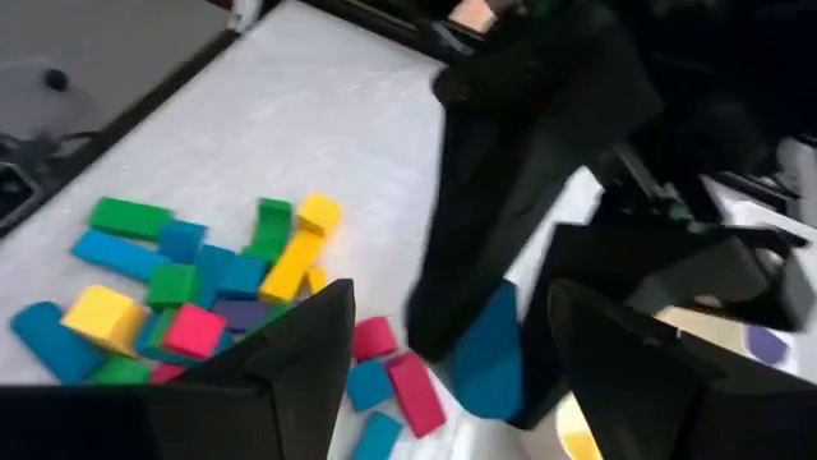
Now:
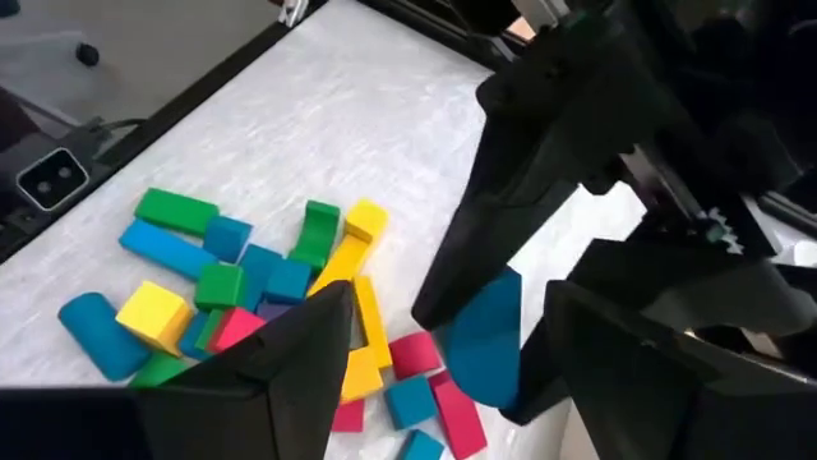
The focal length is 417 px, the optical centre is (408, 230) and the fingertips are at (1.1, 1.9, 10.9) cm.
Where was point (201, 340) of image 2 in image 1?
[152, 339]
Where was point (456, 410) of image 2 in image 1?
[413, 389]
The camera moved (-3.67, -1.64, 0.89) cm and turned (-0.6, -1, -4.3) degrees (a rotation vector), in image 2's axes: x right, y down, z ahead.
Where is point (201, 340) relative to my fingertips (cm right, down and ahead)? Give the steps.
Match in image 1: (152, 339)
Lens distortion: small
Corrected for the turn = (152, 339) rotated by (0.6, 1, 4.3) degrees = (155, 314)
Parallax in x = 155 - 201 = -46 px
Pixels from centre = 155 - 408 = -253 px
Depth = (focal length * move right - pixels from centre * move ahead) / parallax = (417 * (-3.67) - (-253) * 0.89) / (-46) = (-1530.39 - (-225.17)) / (-46) = -1305.22 / (-46) = 28.4 cm
Right of the camera: about -14.3 cm
Down from the camera: about 7.6 cm
From the fingertips = (right, down, depth) - fingertips = (-14.3, 7.6, 28.4) - (1.1, 1.9, 10.9) = (-15.4, 5.7, 17.5) cm
Between the fingers? no
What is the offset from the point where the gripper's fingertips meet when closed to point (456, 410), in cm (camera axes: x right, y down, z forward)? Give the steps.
Match in image 1: (413, 389)
Lens distortion: small
Corrected for the turn = (413, 389) rotated by (0.6, 1, 4.3) degrees = (409, 384)
Parallax in x = 409 - 456 = -47 px
Pixels from centre = 409 - 408 = 1 px
Depth = (focal length * move right - pixels from centre * move ahead) / parallax = (417 * (-3.67) - 1 * 0.89) / (-47) = (-1530.39 - 0.89) / (-47) = -1531.28 / (-47) = 32.6 cm
Right of the camera = (x - centre x) * depth / focal length = (456 - 408) * 32.6 / 417 = 3.8 cm
Down from the camera = (y - centre y) * depth / focal length = (410 - 230) * 32.6 / 417 = 14.1 cm
From the fingertips = (right, down, depth) - fingertips = (3.8, 14.1, 32.6) - (1.1, 1.9, 10.9) = (2.7, 12.2, 21.7) cm
Between the fingers? no
